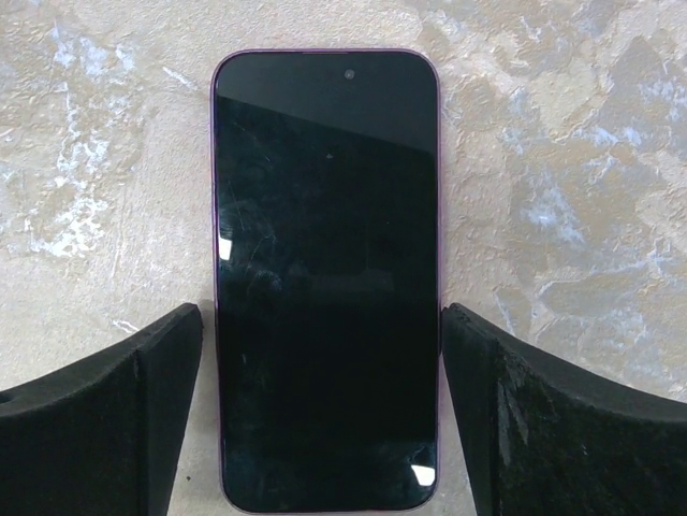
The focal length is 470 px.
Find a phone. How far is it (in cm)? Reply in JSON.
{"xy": [329, 228], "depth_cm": 14.7}
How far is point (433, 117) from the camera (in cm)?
14.6
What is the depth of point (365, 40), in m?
0.153
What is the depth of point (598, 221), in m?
0.157
